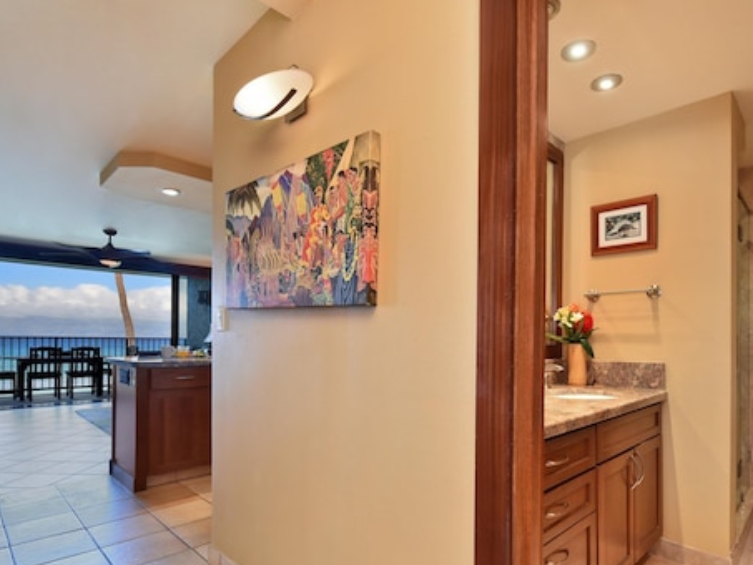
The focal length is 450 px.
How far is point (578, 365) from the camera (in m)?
2.479
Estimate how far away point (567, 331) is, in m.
2.414
